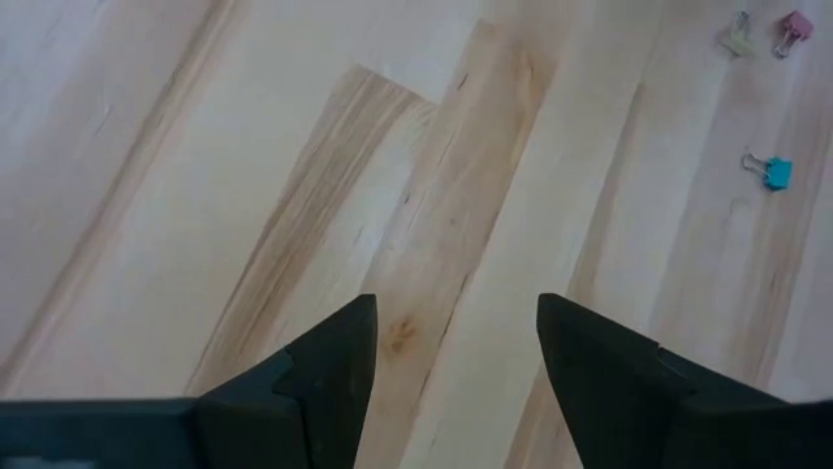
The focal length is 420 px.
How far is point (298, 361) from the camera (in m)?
0.069
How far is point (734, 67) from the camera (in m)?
0.226
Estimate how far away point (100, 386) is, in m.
0.149
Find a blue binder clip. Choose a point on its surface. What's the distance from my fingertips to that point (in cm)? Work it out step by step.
Where the fingertips would meet: pixel (459, 312), depth ≈ 11.0 cm
Blue binder clip: pixel (773, 170), depth ≈ 22.2 cm
Forward = object depth - fingertip depth = 22.2 - 11.0 = 11.2 cm
Right of the fingertips ≈ 17.8 cm
Down from the fingertips ≈ -5.6 cm
Straight-line distance = √(forward² + right² + down²) = √(11.2² + 17.8² + (-5.6)²) = 21.8 cm
